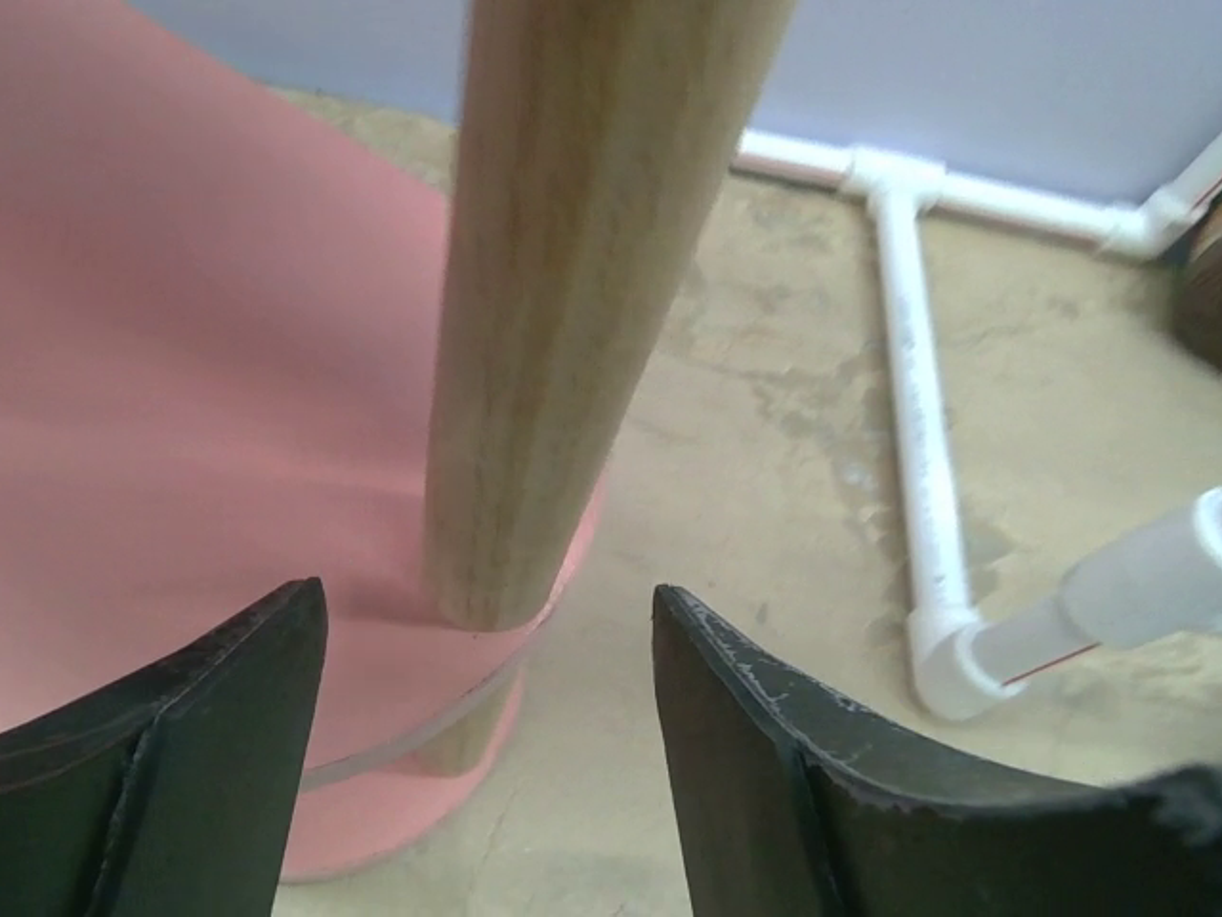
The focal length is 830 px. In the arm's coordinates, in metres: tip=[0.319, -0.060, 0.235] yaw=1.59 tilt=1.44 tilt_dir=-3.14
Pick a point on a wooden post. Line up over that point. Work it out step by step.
Wooden post: at (610, 96)
Going straight down, the gripper lands at: (487, 598)
Gap right in the picture: about 0.002 m
Gap up in the picture: about 0.004 m
Picture right, in the arm's axes = (cos(yaw), sin(yaw)) = (cos(1.59), sin(1.59)) = (-0.019, 1.000)
Picture up, in the arm's axes = (-sin(yaw), cos(yaw)) = (-1.000, -0.019)
Move = gap right * picture right + gap up * picture up = 0.002 * (-0.019, 1.000) + 0.004 * (-1.000, -0.019) = (-0.004, 0.002) m
New position = tip + move = (0.319, -0.060) + (-0.004, 0.002) = (0.315, -0.058) m
Length of the move = sqrt((-0.004)^2 + 0.002^2) = 0.004 m
Lined up already (within 0.02 m)? 0.004 < 0.02, so yes
